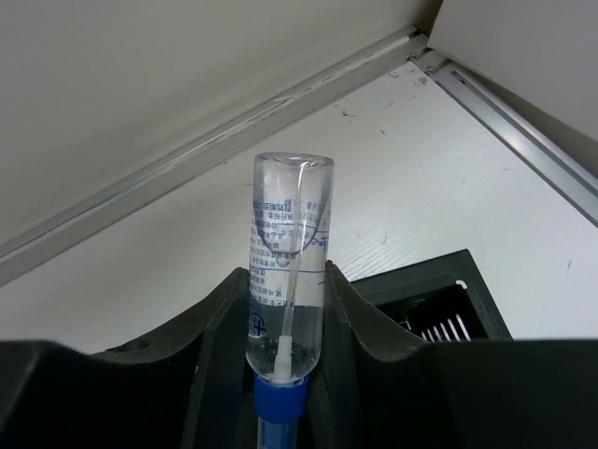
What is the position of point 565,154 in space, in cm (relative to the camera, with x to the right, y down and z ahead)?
(27.8, -7.6, 38.3)

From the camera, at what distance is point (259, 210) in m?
0.127

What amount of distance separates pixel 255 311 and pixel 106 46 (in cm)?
23.3

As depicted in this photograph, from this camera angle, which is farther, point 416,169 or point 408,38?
point 408,38

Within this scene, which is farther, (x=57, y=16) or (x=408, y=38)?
(x=408, y=38)

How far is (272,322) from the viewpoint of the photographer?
13.0cm

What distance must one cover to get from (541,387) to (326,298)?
0.360 ft

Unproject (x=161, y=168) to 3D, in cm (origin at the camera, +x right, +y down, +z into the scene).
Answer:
(-14.1, -5.9, 37.1)

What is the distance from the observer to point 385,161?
1.205ft

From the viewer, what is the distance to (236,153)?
377 millimetres

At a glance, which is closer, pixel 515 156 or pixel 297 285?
pixel 297 285

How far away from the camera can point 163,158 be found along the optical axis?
379mm

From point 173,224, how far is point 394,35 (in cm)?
35.2

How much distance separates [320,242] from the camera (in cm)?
13.2

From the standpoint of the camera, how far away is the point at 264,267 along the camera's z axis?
12.9cm

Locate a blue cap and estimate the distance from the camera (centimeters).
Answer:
(280,400), 13.4 centimeters

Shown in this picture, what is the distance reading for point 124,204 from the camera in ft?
1.160

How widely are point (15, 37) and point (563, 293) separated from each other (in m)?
0.441
